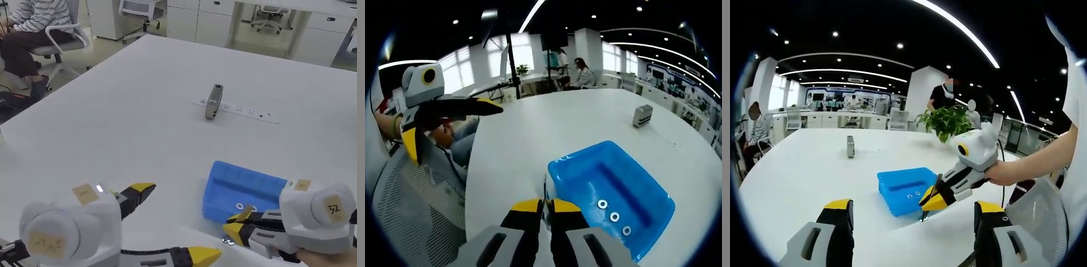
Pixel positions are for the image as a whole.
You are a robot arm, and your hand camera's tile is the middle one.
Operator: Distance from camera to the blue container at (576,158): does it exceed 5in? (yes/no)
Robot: yes
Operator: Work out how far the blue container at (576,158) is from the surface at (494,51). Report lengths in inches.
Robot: about 175.9in
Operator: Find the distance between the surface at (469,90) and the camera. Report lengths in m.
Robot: about 3.251m
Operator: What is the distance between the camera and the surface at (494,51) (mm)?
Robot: about 2820mm
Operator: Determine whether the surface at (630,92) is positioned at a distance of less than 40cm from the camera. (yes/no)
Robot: no
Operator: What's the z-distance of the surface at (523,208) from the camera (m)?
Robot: about 0.079m
